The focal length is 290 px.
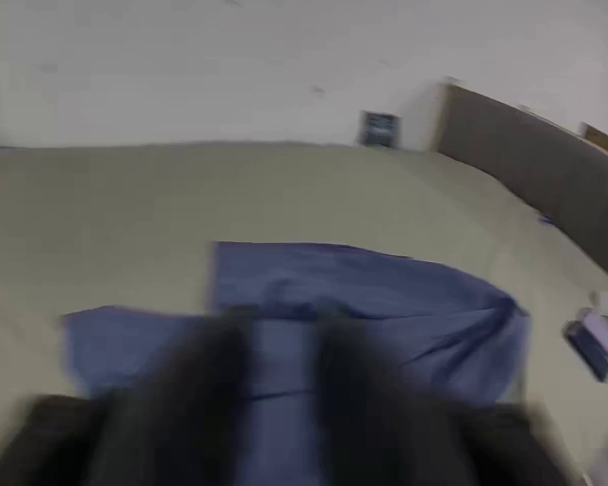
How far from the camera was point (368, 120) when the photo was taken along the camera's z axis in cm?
107.4

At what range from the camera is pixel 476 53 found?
39.27 inches

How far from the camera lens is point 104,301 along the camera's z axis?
334 mm

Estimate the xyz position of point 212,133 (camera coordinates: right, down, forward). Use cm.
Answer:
(-32.1, -37.4, 91.4)

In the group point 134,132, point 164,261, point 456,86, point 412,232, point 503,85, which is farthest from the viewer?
point 503,85

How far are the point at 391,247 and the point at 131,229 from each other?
1.623 ft

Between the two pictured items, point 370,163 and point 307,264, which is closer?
point 307,264

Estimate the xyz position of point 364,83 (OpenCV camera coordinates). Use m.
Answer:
(0.242, -0.600, 0.965)

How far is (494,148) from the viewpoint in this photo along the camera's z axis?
88.4 centimetres

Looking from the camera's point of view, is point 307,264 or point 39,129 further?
point 39,129

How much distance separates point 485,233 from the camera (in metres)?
0.643

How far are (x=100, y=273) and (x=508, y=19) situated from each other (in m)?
1.874

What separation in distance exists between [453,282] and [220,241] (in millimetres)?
408

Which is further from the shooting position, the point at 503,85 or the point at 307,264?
the point at 503,85

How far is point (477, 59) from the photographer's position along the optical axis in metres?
1.020

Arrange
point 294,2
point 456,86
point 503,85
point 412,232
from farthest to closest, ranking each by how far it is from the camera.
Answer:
1. point 503,85
2. point 456,86
3. point 294,2
4. point 412,232

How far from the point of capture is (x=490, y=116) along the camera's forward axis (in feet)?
2.871

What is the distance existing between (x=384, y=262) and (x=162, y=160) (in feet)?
2.050

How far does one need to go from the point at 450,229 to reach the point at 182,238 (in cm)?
58.8

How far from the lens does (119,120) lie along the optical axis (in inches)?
30.35

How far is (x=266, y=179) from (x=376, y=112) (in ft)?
2.110

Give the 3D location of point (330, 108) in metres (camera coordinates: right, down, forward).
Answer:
(0.106, -0.501, 0.992)

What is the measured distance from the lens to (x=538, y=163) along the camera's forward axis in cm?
72.3
